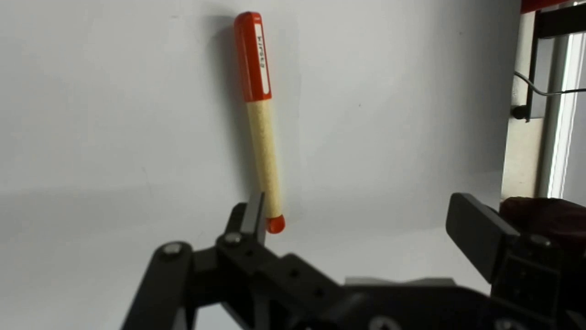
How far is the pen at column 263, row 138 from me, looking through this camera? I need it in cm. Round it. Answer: Its depth is about 20cm.
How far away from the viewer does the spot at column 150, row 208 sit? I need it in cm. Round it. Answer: I'd estimate 20cm.
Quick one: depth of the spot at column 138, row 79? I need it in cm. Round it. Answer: Roughly 18cm.
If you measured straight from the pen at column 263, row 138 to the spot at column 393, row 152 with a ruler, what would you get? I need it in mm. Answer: roughly 99mm
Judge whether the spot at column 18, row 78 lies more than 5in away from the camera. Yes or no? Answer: yes
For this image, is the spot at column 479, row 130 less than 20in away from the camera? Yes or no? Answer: yes
